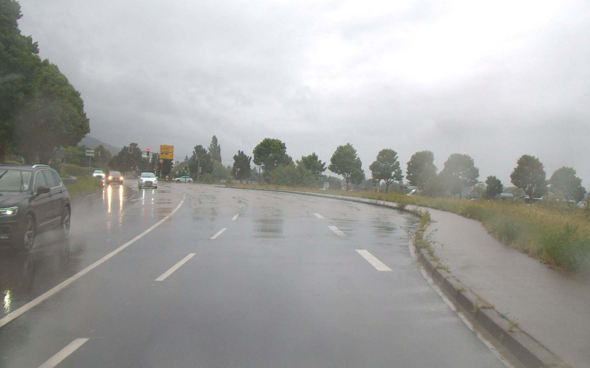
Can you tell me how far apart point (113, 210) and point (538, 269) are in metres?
13.3

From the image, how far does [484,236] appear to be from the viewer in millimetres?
14424

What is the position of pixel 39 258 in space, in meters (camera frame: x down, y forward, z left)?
(1.40, 11.17, 5.02)

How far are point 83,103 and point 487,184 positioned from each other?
59678mm

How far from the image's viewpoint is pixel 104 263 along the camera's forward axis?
31.9 ft

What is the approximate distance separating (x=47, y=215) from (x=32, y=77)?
26.8 meters

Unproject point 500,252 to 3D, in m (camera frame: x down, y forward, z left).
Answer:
(1.28, 11.10, -4.01)

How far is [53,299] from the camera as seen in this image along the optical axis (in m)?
6.92

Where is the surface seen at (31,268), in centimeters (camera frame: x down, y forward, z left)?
(158, 1116, 519)

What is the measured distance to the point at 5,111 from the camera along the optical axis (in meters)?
35.7

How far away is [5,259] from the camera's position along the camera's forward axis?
10705 millimetres

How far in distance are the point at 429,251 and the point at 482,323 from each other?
5.07 m

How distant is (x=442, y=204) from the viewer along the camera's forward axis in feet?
106

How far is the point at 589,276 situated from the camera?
8329mm

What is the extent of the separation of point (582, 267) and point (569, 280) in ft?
0.99

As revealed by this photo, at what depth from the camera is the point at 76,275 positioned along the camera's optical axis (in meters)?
8.43

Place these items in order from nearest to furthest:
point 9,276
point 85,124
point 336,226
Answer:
point 9,276 → point 336,226 → point 85,124

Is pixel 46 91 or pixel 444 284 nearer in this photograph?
pixel 444 284

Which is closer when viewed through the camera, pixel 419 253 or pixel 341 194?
pixel 419 253

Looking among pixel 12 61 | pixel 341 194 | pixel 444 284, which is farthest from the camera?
pixel 341 194

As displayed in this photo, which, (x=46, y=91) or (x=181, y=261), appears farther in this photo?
(x=46, y=91)

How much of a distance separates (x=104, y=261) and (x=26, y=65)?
27.6m

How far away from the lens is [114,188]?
6733 cm
